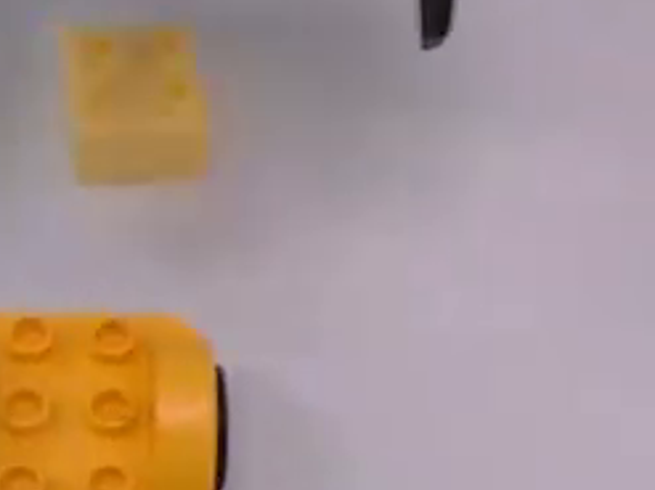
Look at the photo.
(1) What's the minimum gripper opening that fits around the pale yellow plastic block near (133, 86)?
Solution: Around 0.032 m.
